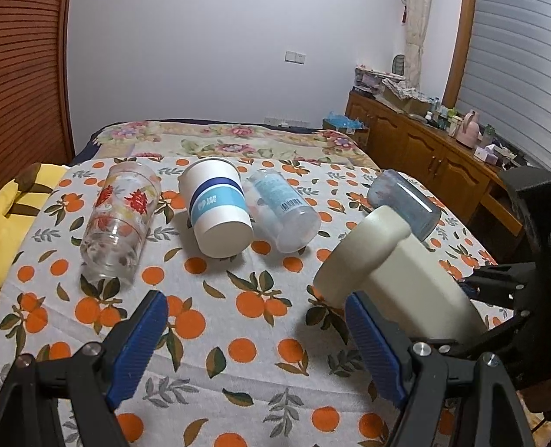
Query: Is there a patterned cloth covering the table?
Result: Yes, the table is covered with a patterned cloth.
Query: From the camera, how far is the blue tumbler at pixel 406,202 (cm)? Leave out the unit.
Result: 33
Query: How far does the orange-print tablecloth at pixel 243,325 lie from the point of view of this shot (cm)? Leave out the unit.
Result: 20
Query: Estimate the distance between the camera and the floral cover at pixel 226,139. In cm, please. Leave out the unit.
Result: 122
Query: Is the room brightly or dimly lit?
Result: Brightly lit
Query: How far away does the wooden cabinet at pixel 425,156 sit from the point where this was shot (cm)? Leave out the unit.
Result: 150
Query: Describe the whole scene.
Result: Several cups or tumblers, some of them see-through, are on a table covered with a cloth printed with oranges and leaves, and black gripper parts show at the bottom and right, with a large cream object by the right-hand part. Behind the table are a floral-covered surface, a plain pale wall and a wooden cabinet with assorted things on top. A window with a blind is at the right.
